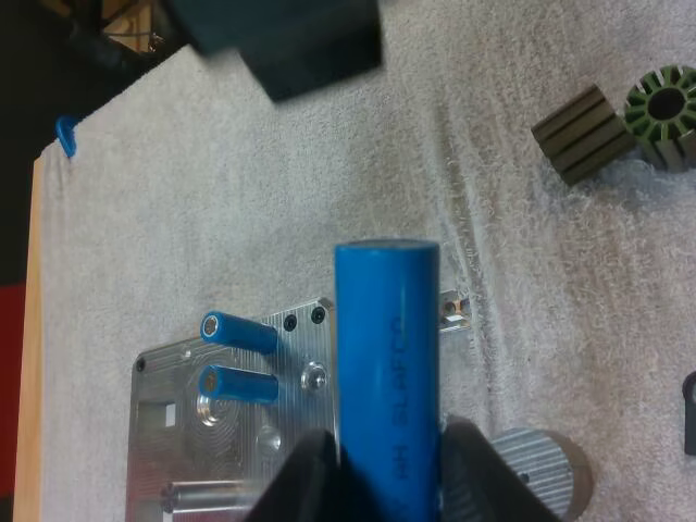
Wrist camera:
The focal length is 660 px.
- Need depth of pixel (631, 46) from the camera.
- About 0.380 m.
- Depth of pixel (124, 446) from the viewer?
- I'd estimate 0.557 m.
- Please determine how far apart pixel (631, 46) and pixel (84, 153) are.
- Around 0.557 m.
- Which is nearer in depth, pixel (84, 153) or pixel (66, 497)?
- Pixel (66, 497) sits closer.
